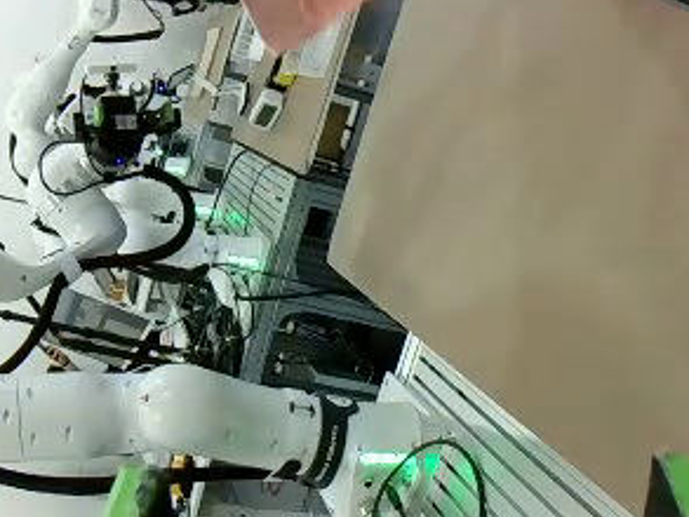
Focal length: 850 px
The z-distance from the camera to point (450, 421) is 1098 mm.
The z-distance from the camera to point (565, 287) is 692 mm.
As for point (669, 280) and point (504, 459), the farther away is point (504, 459).
